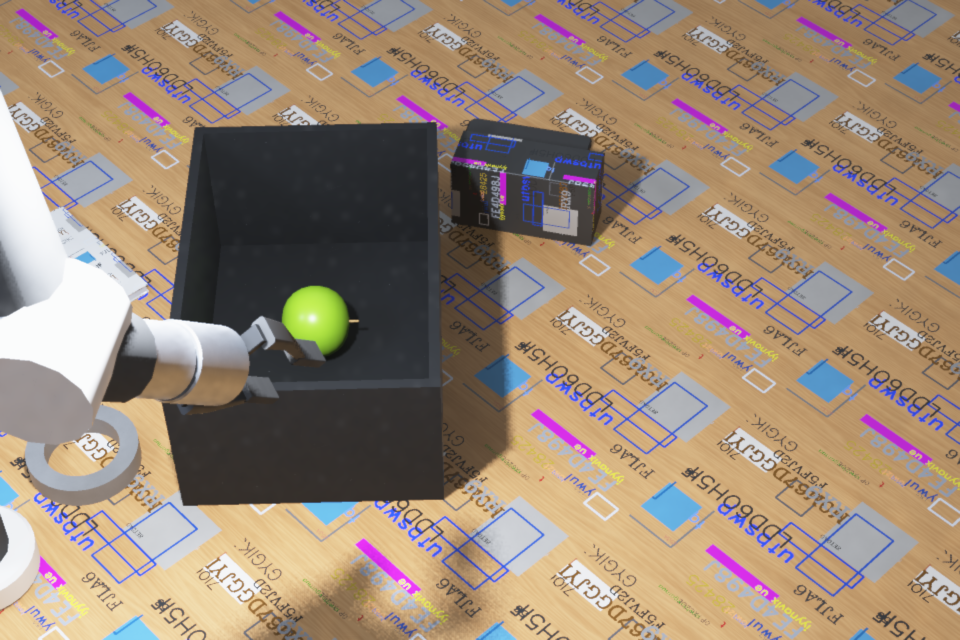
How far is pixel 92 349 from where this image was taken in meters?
1.152

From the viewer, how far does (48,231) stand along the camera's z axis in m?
1.176

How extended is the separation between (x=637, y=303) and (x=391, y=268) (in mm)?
278

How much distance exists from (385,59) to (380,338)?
489 millimetres

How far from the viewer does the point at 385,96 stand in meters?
2.201

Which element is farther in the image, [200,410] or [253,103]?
[253,103]

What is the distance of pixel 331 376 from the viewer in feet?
6.153

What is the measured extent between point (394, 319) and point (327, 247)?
5.47 inches

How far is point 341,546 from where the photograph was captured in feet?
5.663

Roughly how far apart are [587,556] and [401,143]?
0.500 m

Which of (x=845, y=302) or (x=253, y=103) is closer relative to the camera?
(x=845, y=302)

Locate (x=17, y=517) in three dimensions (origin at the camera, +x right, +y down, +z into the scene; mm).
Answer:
(-447, 191, 1709)

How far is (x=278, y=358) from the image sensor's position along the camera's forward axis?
6.213ft

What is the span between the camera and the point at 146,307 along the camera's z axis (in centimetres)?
195.2

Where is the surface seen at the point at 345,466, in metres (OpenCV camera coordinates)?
(-0.131, 0.143, 1.723)

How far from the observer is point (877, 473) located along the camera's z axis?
5.854ft

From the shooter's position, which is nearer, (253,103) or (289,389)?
(289,389)
